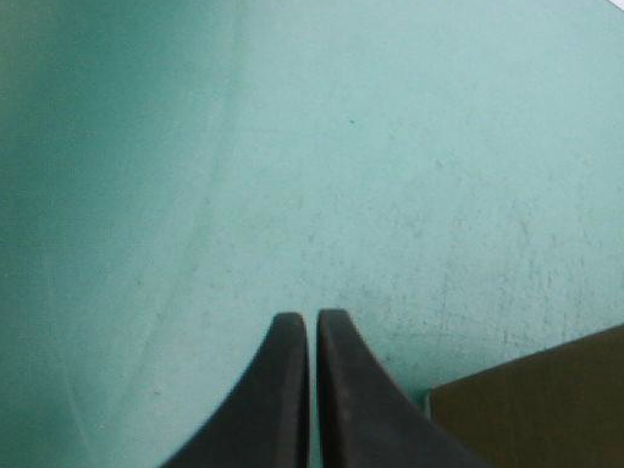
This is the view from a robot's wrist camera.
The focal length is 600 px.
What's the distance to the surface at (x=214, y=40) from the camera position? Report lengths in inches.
13.6 inches.
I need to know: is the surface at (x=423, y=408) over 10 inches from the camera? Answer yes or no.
Yes.
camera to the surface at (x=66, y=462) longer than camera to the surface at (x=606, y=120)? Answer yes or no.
No.
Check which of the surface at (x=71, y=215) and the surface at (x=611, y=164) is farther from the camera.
The surface at (x=611, y=164).
